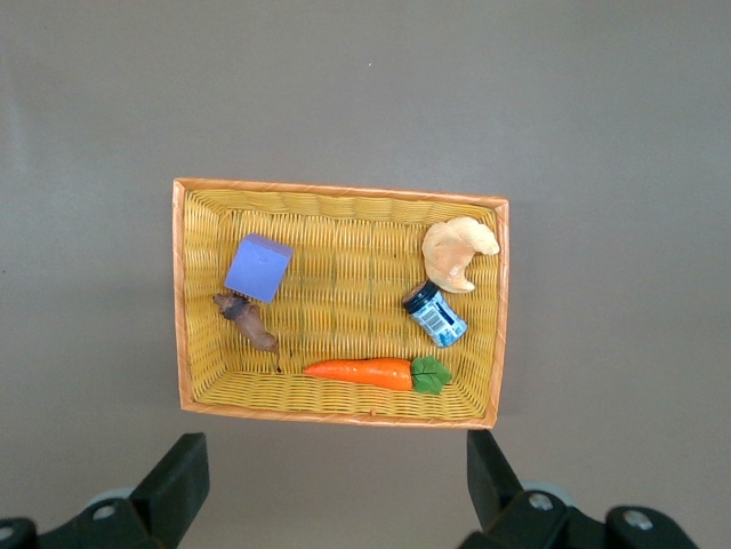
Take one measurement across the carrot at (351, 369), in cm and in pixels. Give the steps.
Actual span ≈ 13.1 cm
Edge pixels: (311, 365), (410, 375)
Apparent span = √((410 - 311)² + (375 - 365)²) = 100 px
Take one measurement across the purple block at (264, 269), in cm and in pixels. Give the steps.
Actual span ≈ 6.1 cm
Edge pixels: (234, 257), (282, 277)
Apparent span = √((282 - 234)² + (277 - 257)²) = 52 px
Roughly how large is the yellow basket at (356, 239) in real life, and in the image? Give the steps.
Actual span ≈ 39.4 cm
Edge pixels: (175, 295), (506, 314)
Apparent span = √((506 - 175)² + (314 - 295)²) = 332 px
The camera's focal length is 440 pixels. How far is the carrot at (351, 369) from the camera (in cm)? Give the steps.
Depth = focal length × actual span / apparent span = 440 × 13.1 / 100 = 57.6 cm
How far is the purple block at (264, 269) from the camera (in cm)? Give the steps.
Depth = focal length × actual span / apparent span = 440 × 6.1 / 52 = 51.6 cm
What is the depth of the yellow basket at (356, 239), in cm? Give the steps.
Depth = focal length × actual span / apparent span = 440 × 39.4 / 332 = 52.2 cm
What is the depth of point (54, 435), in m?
0.606
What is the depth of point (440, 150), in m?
0.569
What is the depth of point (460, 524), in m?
0.623
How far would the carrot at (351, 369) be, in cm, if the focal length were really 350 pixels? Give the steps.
Depth = focal length × actual span / apparent span = 350 × 13.1 / 100 = 45.9 cm
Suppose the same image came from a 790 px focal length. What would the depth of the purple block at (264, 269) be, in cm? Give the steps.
Depth = focal length × actual span / apparent span = 790 × 6.1 / 52 = 92.7 cm
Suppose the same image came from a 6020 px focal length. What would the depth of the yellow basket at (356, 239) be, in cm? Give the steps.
Depth = focal length × actual span / apparent span = 6020 × 39.4 / 332 = 714.4 cm
